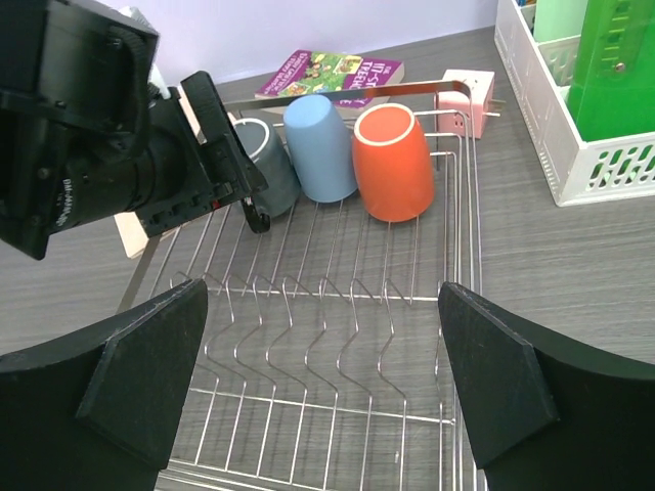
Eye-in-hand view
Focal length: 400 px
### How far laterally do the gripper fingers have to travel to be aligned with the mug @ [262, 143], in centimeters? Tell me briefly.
Taken left-right from the claw, the mug @ [262, 143] is located 6.9 centimetres left.

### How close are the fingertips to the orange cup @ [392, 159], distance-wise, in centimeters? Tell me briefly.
The separation between the fingertips and the orange cup @ [392, 159] measures 25.0 centimetres.

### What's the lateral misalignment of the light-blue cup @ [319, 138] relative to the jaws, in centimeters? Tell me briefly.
The side-to-side move that centers the gripper on the light-blue cup @ [319, 138] is 0.8 centimetres left.

